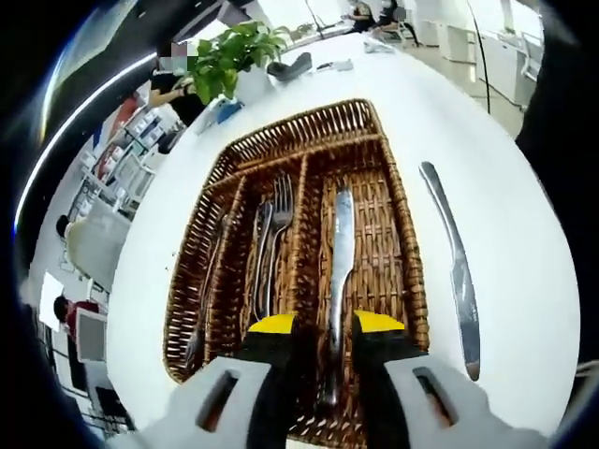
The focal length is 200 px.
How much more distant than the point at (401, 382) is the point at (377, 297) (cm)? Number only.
10.2
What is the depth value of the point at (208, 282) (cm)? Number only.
21.7
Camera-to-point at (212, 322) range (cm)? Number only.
15.1
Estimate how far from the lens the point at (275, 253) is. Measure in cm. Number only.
20.5
